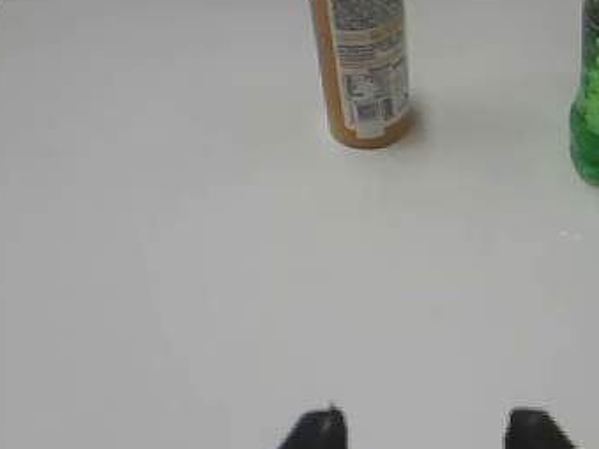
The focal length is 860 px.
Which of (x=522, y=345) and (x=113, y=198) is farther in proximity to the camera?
(x=113, y=198)

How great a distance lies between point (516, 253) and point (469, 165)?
0.247ft

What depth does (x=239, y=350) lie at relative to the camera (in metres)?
0.43

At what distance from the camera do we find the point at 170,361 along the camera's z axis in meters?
0.43

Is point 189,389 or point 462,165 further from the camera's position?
point 462,165

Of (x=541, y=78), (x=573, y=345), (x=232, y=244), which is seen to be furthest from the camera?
(x=541, y=78)

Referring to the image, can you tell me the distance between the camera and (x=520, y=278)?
1.450ft

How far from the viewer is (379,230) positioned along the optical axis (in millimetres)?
478

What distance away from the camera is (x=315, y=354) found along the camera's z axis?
425 mm

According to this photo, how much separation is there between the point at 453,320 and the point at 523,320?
0.04 meters

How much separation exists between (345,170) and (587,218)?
5.66 inches

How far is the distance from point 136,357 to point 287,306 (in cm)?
7.7

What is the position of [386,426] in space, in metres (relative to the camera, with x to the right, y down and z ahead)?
(0.039, 0.092, 0.392)

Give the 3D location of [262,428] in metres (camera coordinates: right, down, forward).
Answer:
(-0.017, 0.093, 0.399)

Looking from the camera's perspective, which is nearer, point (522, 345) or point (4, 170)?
point (522, 345)

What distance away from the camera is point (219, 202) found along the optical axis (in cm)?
50.7

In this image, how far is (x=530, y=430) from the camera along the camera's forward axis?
0.11 meters

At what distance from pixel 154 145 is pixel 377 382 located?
22.4 centimetres

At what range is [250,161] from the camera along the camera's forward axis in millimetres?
529

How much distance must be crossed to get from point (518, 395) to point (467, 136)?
18.8 centimetres

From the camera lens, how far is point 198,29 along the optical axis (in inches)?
25.03

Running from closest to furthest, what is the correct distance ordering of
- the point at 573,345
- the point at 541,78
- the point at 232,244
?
1. the point at 573,345
2. the point at 232,244
3. the point at 541,78

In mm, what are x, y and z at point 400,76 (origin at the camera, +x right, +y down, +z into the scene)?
(57, -84, 493)
